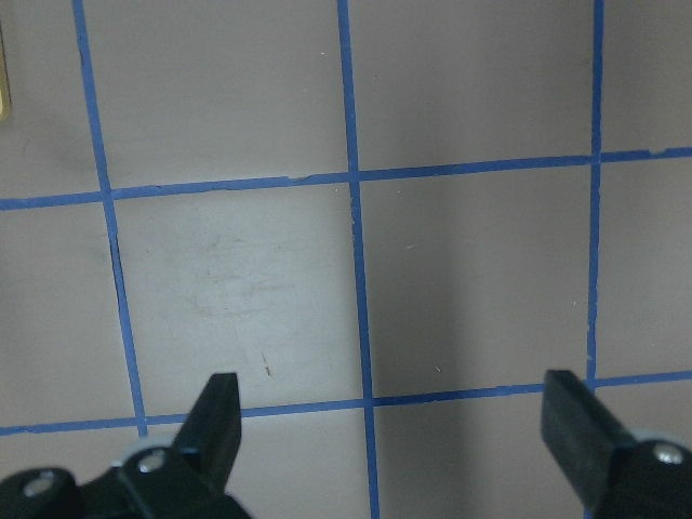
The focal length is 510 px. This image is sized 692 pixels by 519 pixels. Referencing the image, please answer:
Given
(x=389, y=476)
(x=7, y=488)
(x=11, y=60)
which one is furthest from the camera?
(x=389, y=476)

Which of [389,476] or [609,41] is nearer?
[609,41]

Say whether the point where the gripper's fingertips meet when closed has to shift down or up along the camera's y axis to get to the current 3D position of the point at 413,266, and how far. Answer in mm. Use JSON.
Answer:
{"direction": "up", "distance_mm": 30}

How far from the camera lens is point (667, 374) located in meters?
0.547

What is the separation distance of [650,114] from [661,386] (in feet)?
0.952

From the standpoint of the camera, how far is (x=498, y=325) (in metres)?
0.528

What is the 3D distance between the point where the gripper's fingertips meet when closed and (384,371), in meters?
0.383

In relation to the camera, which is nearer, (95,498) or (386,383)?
(95,498)

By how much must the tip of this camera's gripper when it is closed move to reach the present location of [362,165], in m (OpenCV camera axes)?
(-0.004, -0.128, 0.332)

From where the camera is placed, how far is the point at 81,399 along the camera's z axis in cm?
52.6

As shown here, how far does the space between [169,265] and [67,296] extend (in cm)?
10.7

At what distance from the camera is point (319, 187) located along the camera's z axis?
1.620 ft

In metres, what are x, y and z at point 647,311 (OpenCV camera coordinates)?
(0.308, 0.057, 0.532)

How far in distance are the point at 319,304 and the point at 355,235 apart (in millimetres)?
80

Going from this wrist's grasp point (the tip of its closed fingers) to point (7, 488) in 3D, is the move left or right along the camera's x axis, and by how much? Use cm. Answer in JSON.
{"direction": "left", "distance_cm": 7.5}

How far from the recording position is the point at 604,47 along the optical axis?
18.82 inches

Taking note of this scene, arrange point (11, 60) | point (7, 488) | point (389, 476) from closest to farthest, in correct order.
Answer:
1. point (7, 488)
2. point (11, 60)
3. point (389, 476)

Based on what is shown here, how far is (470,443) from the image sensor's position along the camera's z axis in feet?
1.816

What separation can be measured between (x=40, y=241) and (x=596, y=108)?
55.6cm

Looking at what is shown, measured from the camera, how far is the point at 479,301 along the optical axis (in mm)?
522

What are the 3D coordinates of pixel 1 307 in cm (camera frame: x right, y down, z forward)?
(-35.3, 5.0, 50.4)

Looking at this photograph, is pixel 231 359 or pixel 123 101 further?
pixel 231 359

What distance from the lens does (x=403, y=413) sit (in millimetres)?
543

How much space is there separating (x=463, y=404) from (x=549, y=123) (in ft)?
0.991

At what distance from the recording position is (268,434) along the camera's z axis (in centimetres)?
54.2

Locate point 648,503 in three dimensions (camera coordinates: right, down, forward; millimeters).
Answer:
(46, 39, 79)

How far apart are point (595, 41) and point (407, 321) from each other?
1.065 ft
